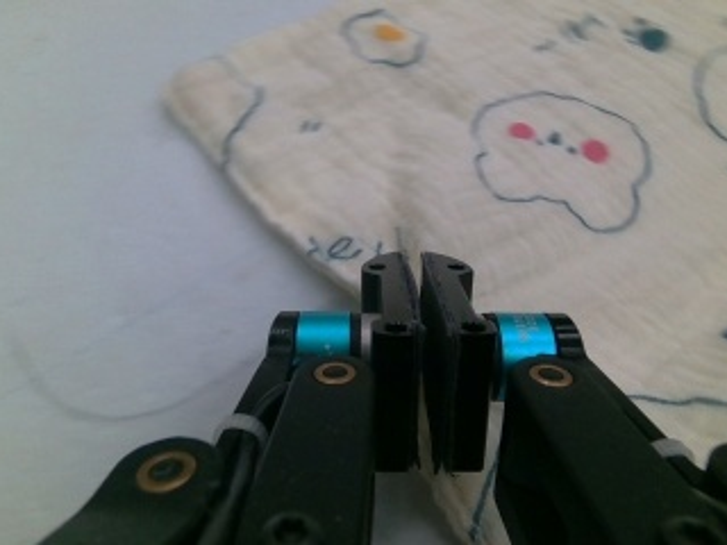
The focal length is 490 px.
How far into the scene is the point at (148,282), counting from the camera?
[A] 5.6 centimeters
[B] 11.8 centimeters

[B] 11.8 centimeters

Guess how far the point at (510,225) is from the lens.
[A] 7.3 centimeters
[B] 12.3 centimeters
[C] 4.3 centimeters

[B] 12.3 centimeters

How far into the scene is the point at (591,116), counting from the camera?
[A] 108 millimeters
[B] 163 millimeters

[B] 163 millimeters

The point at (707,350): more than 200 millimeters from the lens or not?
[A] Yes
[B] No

[B] No

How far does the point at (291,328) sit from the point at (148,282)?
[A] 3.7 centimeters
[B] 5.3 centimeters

[B] 5.3 centimeters

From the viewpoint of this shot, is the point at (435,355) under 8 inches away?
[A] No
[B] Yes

[B] Yes

